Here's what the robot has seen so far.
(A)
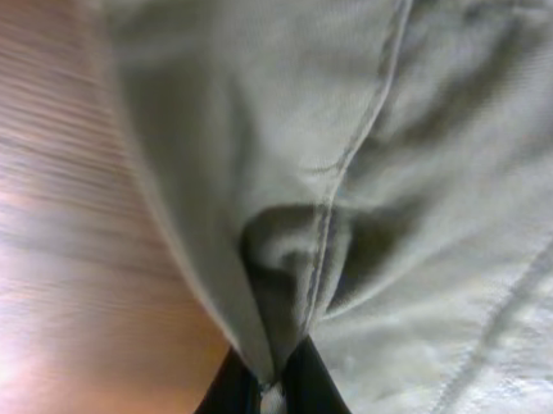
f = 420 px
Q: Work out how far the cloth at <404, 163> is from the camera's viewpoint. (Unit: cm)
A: 10.8 cm
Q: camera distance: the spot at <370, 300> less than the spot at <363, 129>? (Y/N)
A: N
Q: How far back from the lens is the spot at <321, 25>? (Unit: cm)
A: 9.1 cm
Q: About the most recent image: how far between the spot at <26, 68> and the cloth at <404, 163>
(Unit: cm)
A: 9.1 cm
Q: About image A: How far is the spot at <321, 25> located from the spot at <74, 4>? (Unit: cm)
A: 5.1 cm
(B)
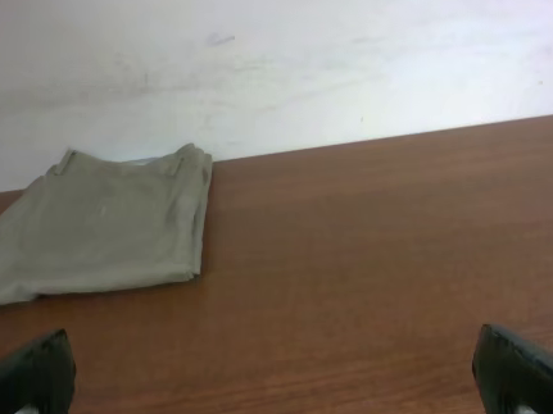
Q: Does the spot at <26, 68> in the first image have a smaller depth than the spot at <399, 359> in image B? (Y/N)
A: Y
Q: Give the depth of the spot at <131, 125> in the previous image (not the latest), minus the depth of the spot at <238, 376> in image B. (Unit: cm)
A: -19.9 cm
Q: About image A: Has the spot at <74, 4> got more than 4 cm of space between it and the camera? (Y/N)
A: Y
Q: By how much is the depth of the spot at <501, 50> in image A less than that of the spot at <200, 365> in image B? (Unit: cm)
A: 21.2 cm
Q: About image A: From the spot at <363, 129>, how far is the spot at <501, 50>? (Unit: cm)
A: 3.6 cm
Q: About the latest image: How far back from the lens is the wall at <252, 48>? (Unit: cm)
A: 55.0 cm
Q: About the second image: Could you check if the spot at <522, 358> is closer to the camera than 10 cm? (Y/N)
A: Y
